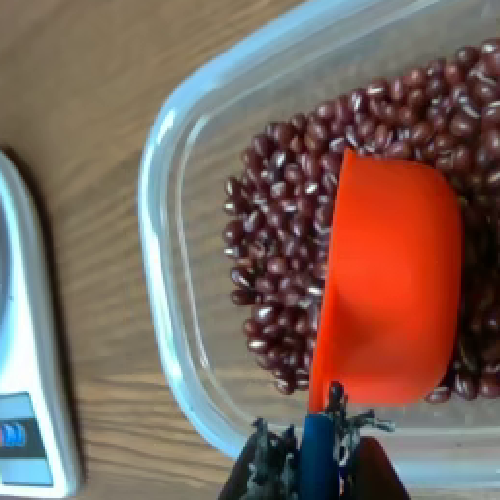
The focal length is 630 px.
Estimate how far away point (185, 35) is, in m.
0.296
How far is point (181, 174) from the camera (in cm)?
19.9
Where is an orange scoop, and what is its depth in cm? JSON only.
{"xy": [393, 255], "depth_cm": 13.6}
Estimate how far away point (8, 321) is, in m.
0.353
